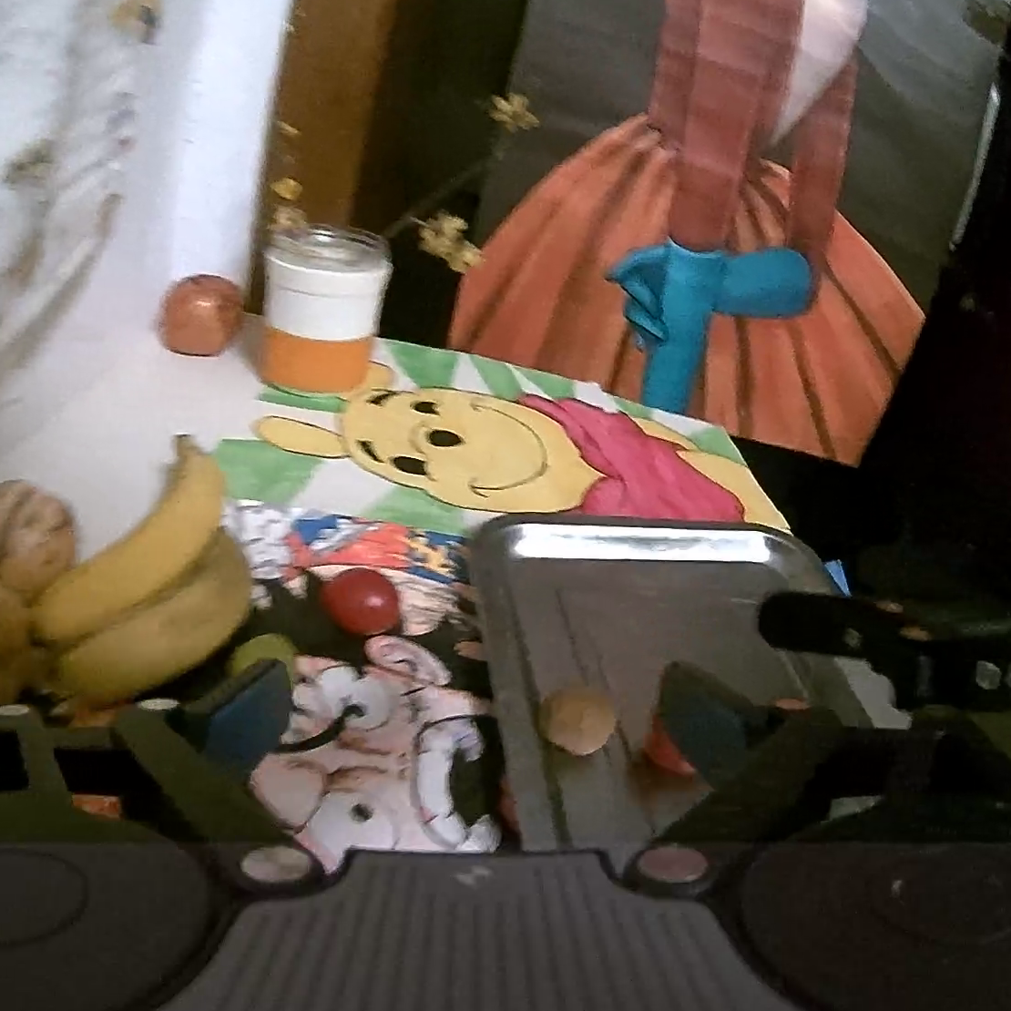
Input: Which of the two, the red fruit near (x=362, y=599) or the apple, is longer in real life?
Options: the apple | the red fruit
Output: the apple
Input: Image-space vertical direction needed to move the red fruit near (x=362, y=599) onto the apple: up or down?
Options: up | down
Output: up
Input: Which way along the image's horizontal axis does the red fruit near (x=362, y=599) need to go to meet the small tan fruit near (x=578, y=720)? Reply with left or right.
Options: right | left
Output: right
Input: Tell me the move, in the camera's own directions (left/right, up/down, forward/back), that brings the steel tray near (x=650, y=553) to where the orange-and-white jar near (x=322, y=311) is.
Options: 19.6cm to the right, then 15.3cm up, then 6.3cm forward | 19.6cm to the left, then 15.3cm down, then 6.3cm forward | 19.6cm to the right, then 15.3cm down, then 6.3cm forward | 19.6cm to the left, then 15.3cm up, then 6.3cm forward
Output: 19.6cm to the left, then 15.3cm up, then 6.3cm forward
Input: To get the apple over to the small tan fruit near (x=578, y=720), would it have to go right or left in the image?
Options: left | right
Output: right
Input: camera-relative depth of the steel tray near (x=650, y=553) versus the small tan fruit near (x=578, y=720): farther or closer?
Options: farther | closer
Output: farther
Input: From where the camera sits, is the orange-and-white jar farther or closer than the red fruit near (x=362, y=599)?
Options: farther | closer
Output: farther
